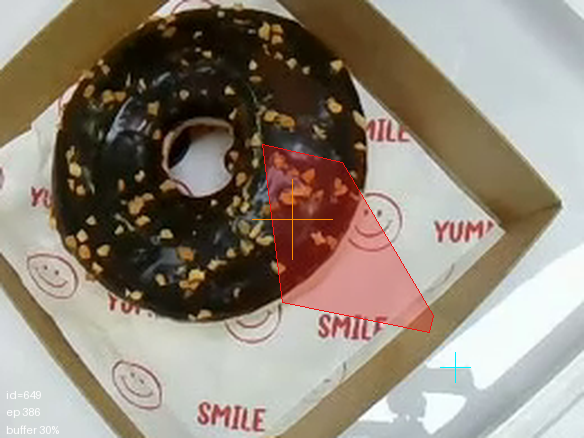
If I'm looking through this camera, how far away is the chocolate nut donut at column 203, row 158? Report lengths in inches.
Around 10.0 inches.

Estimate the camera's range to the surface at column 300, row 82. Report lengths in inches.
That's 8.6 inches.

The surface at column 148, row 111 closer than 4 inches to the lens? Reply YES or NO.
NO

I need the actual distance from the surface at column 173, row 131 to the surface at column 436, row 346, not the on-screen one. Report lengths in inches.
I'd say 3.8 inches.

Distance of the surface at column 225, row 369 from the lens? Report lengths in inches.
I'd estimate 9.5 inches.

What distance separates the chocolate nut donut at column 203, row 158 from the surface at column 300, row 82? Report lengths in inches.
1.9 inches

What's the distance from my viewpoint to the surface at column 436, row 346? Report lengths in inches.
The camera is 8.9 inches from the surface at column 436, row 346.

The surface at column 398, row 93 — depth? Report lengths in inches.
Approximately 9.5 inches.

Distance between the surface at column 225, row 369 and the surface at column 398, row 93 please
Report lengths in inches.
I'd say 3.9 inches.

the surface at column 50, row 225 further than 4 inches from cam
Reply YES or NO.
YES

